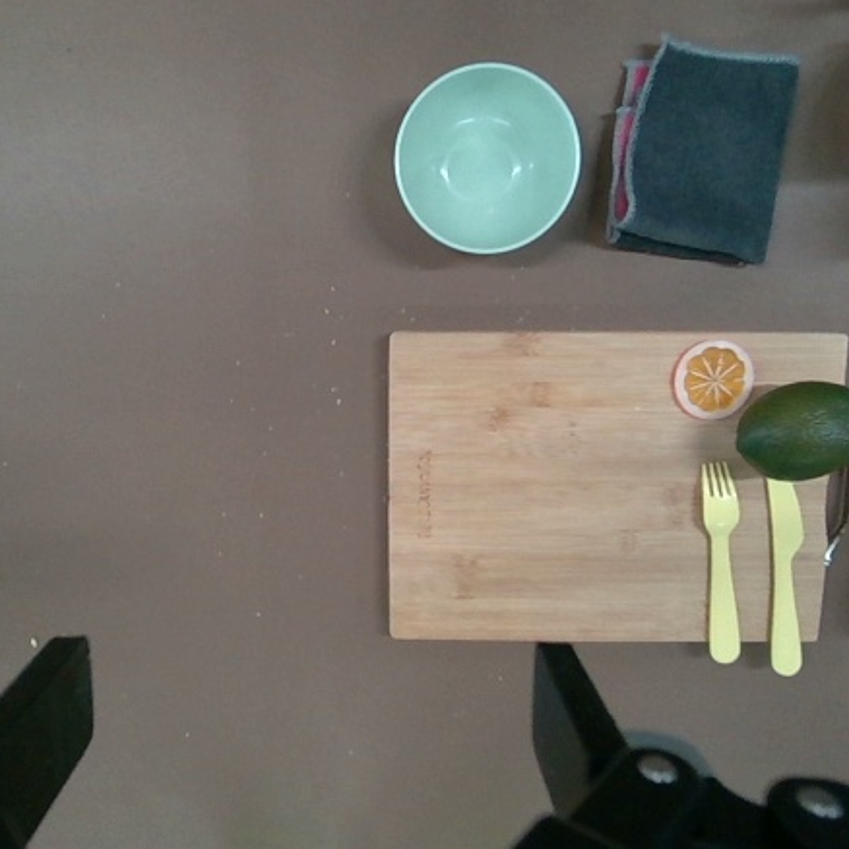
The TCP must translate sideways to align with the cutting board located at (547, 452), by 14.6 cm to the right.
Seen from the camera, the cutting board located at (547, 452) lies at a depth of 55.2 cm.
